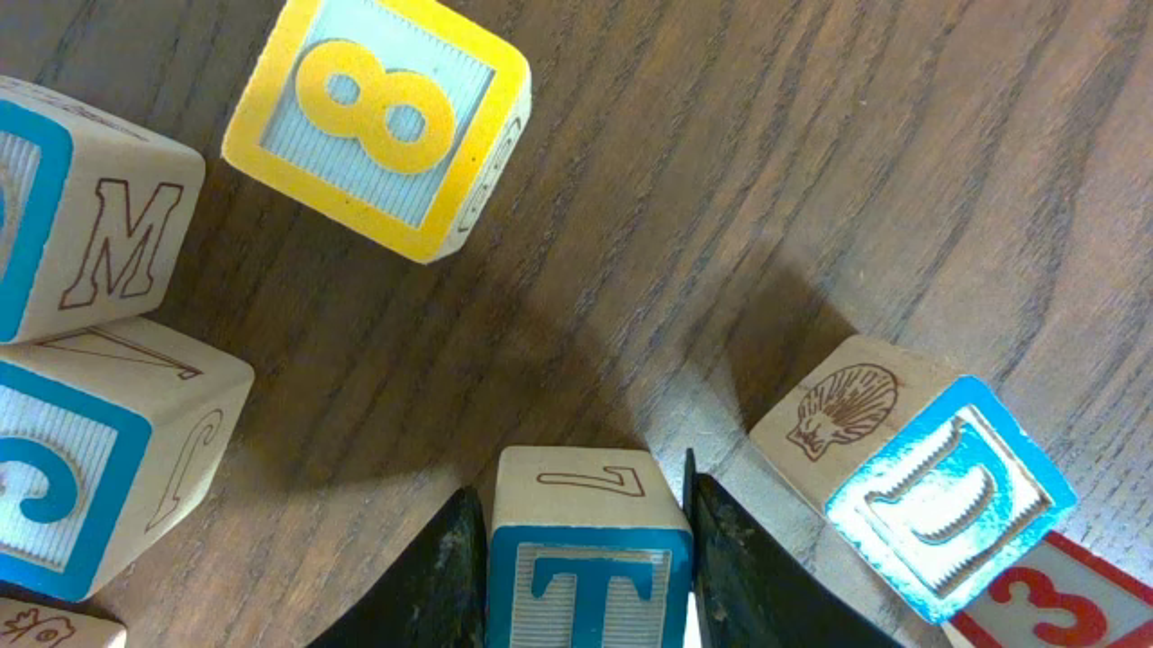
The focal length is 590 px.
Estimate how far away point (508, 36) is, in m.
0.102
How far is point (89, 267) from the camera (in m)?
0.082
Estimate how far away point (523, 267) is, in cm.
10.8
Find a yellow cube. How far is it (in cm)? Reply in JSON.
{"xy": [386, 105], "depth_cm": 7.4}
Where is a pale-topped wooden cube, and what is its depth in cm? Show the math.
Location: (590, 551)
Endpoints: (490, 547), (690, 547)
Apparent size = 690 - 490 = 200 px
Actual size: about 2.9 cm
Depth = focal length * actual size / apparent size = 590 * 2.9 / 200 = 8.6 cm
